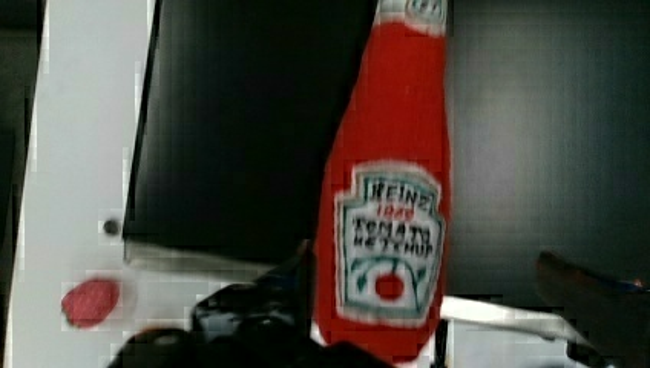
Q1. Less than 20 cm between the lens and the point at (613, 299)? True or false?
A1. true

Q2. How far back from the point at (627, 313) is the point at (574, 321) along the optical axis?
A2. 2.6 cm

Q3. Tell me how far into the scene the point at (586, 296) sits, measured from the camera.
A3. 13.7 cm

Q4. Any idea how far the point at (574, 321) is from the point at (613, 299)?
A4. 2.3 cm

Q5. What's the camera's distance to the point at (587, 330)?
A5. 13.7 cm

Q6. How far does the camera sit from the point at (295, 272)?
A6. 13.4 cm

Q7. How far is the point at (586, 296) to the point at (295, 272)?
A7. 8.5 cm

